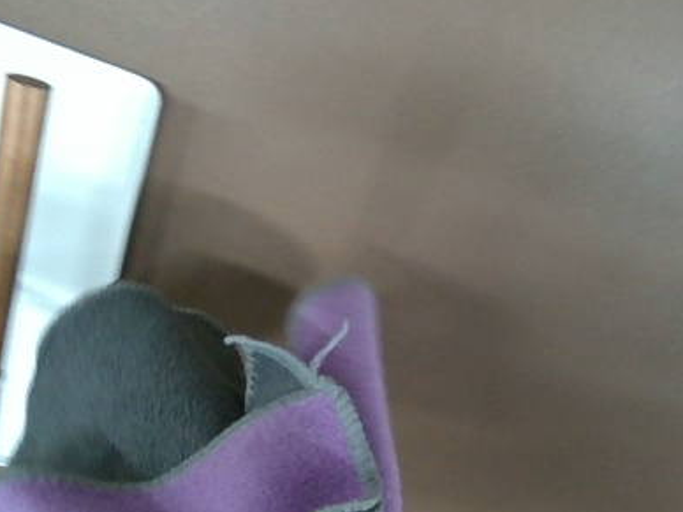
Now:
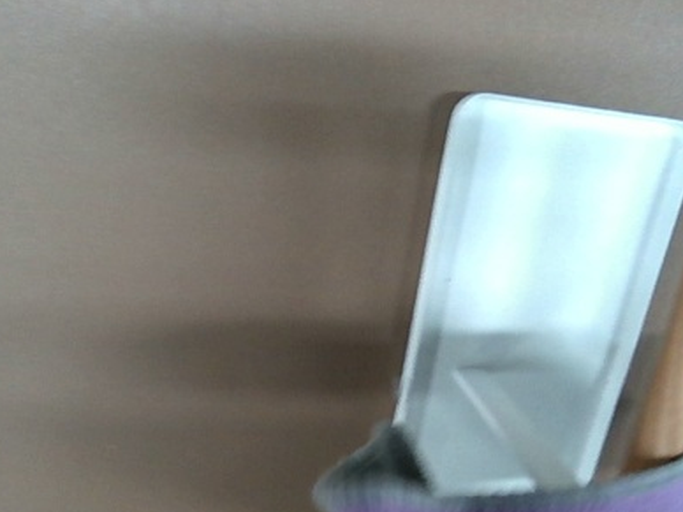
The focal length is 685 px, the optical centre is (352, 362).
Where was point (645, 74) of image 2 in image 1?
[106, 23]
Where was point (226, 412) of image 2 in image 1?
out of view
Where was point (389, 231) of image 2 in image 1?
out of view
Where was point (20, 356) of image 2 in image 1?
out of view
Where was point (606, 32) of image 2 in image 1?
out of view
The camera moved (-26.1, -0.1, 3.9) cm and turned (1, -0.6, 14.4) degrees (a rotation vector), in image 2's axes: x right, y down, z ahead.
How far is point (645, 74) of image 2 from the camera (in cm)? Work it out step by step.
Match in image 1: (106, 23)
Lens distortion: small
With the camera's turn undone = (106, 23) rotated by (-1, 0.6, -14.4) degrees = (42, 109)
Shift in x = 42 - 645 = -603 px
Pixels from centre = 42 - 352 = -310 px
Depth = (focal length * move right - pixels from centre * move ahead) / shift = (685 * (-26.1) - (-310) * 3.9) / (-603) = (-17878.5 - (-1209)) / (-603) = -16669.5 / (-603) = 27.6 cm
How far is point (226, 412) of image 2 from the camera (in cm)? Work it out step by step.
Match in image 1: out of view, so can't triangulate
Estimated depth ~ 30.5 cm
